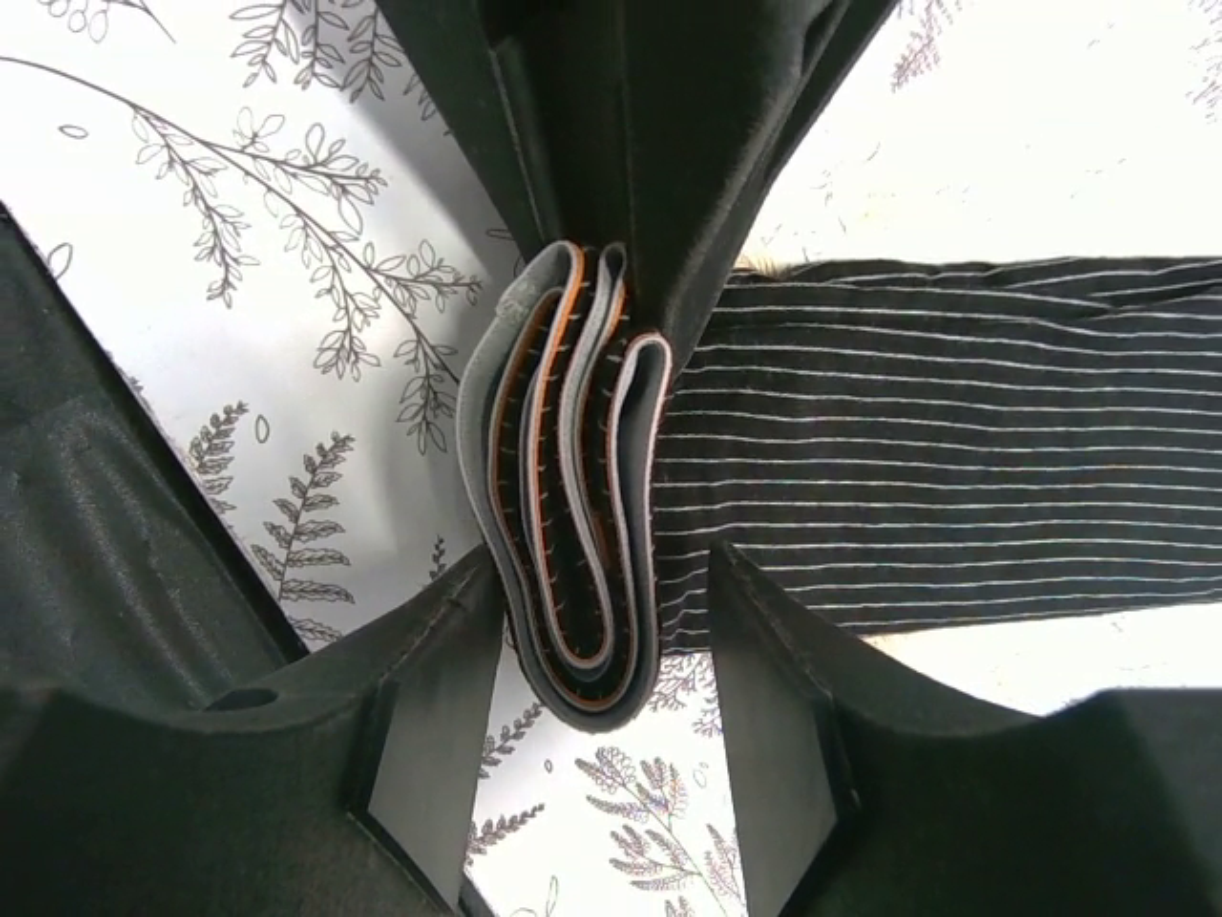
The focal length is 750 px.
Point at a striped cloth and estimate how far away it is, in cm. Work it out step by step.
Location: (948, 444)
Opposite edges: (928, 265), (954, 624)
Span in pixels = sqrt((954 - 928)^2 + (624 - 265)^2) = 360 px
Physical span: about 9.2 cm
Depth = focal length * physical span / span in pixels = 750 * 9.2 / 360 = 19.2 cm
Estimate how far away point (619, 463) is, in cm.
12.6
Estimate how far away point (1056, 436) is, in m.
0.190
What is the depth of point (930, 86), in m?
0.173
